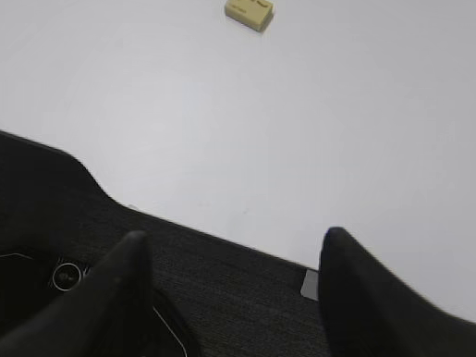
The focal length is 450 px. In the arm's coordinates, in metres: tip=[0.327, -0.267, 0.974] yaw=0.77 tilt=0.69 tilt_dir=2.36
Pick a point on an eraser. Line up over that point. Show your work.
Eraser: pixel (246, 7)
Where the gripper would land: (238, 288)
Error right in the image ~ 0.009 m
Error up in the image ~ 0.202 m
Image right, in the arm's axes = (cos(yaw), sin(yaw)) = (cos(0.77), sin(0.77)) = (0.718, 0.696)
Image up, in the arm's axes = (-sin(yaw), cos(yaw)) = (-0.696, 0.718)
Move = error right * image right + error up * image up = 0.009 * (0.718, 0.696) + 0.202 * (-0.696, 0.718) = (-0.134, 0.151) m
New position = tip + move = (0.327, -0.267) + (-0.134, 0.151) = (0.193, -0.116) m
Distance to move = sqrt((-0.134)**2 + 0.151**2) = 0.202 m
Lined up before moving (within 0.02 m)? 0.202 >= 0.02, so no
